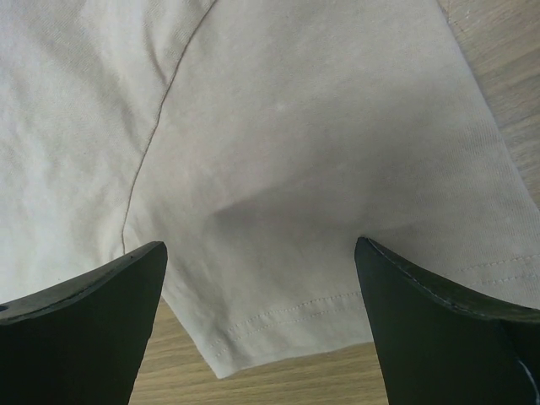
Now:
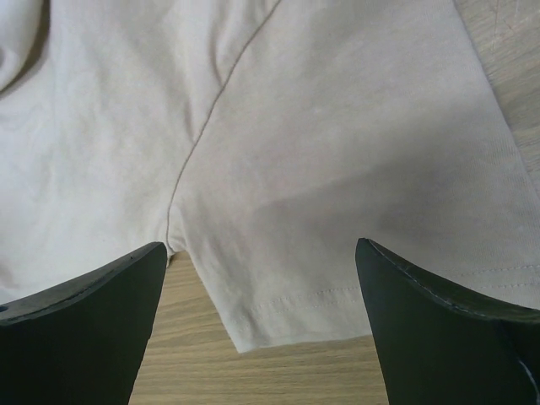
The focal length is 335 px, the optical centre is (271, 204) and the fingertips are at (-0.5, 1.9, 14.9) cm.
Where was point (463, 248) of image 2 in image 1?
[448, 245]
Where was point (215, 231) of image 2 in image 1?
[178, 250]
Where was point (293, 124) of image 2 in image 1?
[254, 123]
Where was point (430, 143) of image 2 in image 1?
[407, 137]
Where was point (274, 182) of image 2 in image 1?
[240, 189]
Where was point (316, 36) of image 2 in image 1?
[272, 20]
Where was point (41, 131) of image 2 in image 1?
out of view
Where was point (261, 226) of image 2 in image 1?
[229, 240]
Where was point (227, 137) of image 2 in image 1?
[180, 144]
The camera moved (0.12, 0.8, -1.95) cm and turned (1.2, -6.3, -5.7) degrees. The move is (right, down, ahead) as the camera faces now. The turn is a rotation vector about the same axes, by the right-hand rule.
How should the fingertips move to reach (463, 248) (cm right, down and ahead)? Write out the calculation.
Same point in image 1: (448, 245)
Lens distortion: small
With the camera's turn undone = (448, 245) rotated by (-1.2, 6.3, 5.7) degrees = (493, 276)
Disparity in x = 493 − 463 = 30 px
Pixels from centre = 493 − 271 = 222 px
Depth = (focal length × move right − pixels from centre × move ahead) / disparity = (335 × 0.12 − 222 × (-1.95)) / 30 = (40.2 − (-432.9)) / 30 = 473.1 / 30 = 15.8 cm
Right of the camera = (x − centre x) × depth / focal length = (463 − 271) × 15.8 / 335 = 9.1 cm
Down from the camera = (y − centre y) × depth / focal length = (248 − 204) × 15.8 / 335 = 2.1 cm
From the fingertips = (right, down, depth) − fingertips = (9.1, 2.1, 15.8) − (-0.5, 1.9, 14.9) = (9.6, 0.2, 0.9) cm
If I closed now, would that point be between the fingertips? no
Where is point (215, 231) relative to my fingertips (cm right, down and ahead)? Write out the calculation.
Same point in image 1: (178, 250)
Lens distortion: small
With the camera's turn undone = (178, 250) rotated by (-1.2, 6.3, 5.7) degrees = (212, 248)
Disparity in y = 248 − 231 = 17 px
Pixels from centre = 248 − 204 = 44 px
Depth = (focal length × move down − pixels from centre × move ahead) / disparity = (335 × 0.8 − 44 × (-1.95)) / 17 = (268 − (-85.8)) / 17 = 353.8 / 17 = 20.8 cm
Right of the camera = (x − centre x) × depth / focal length = (215 − 271) × 20.8 / 335 = -3.5 cm
Down from the camera = (y − centre y) × depth / focal length = (231 − 204) × 20.8 / 335 = 1.7 cm
From the fingertips = (right, down, depth) − fingertips = (-3.5, 1.7, 20.8) − (-0.5, 1.9, 14.9) = (-3.0, -0.2, 5.9) cm
If I closed now, would that point be between the fingertips? no
